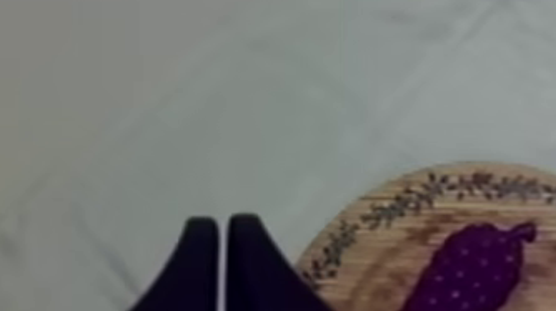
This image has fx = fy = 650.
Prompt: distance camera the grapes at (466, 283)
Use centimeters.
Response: About 45.1 centimeters

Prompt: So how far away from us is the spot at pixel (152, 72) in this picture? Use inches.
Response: About 25.8 inches

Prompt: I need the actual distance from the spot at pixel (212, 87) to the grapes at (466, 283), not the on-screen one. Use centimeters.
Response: About 33.0 centimeters

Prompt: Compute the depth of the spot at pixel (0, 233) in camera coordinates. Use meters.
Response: About 0.603 meters

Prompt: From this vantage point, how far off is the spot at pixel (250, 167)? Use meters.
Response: About 0.597 meters

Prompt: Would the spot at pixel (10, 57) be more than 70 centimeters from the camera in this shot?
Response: No

